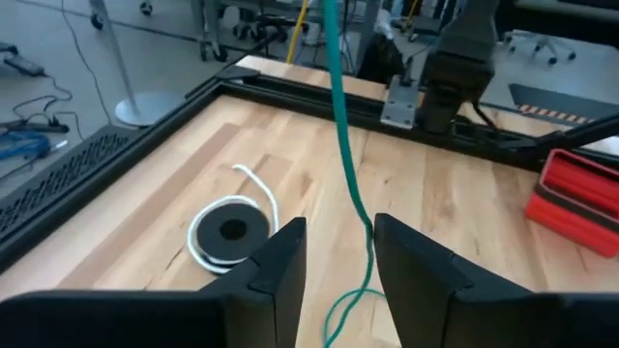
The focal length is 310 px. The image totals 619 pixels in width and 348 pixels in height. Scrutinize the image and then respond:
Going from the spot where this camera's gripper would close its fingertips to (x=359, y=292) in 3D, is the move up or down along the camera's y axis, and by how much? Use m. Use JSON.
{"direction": "down", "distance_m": 0.090}

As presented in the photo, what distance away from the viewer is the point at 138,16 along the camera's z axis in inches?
120.06

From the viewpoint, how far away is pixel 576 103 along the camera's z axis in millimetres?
2429

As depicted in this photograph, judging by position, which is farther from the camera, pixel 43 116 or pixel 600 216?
pixel 43 116

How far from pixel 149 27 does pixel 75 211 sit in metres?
3.147

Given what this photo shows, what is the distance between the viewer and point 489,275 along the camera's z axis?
65mm

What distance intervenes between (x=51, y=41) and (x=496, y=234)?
3.284m

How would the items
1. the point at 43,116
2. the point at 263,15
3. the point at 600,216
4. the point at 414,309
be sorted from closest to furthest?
the point at 414,309, the point at 600,216, the point at 43,116, the point at 263,15

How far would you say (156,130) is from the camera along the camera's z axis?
431 millimetres

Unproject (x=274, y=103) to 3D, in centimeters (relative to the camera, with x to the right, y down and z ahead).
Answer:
(-6.4, -12.5, 53.3)

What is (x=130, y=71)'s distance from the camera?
2192 mm

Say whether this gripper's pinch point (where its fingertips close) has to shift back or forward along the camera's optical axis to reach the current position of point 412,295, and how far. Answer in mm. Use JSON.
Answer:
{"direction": "back", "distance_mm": 34}

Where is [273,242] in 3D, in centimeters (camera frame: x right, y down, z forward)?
(-1.0, 1.7, 8.2)

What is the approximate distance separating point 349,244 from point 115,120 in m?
1.859

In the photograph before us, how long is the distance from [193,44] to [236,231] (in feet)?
9.145

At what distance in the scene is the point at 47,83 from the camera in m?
1.977

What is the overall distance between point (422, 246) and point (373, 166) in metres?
0.368

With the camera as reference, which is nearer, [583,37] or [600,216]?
[600,216]

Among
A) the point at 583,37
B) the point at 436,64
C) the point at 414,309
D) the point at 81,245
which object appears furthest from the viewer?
the point at 583,37

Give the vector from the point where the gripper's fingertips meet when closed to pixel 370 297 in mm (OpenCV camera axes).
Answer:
(45, 94, 184)

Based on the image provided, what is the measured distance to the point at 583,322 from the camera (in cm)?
3.5

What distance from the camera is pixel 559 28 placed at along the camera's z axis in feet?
2.157

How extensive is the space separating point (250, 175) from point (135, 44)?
2.748 metres

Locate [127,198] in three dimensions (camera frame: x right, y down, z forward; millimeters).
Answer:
(-212, 25, 356)

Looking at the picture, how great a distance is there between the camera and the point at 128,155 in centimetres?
38.6

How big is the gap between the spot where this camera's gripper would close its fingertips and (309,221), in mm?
249

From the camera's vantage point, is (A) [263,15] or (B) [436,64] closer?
(B) [436,64]
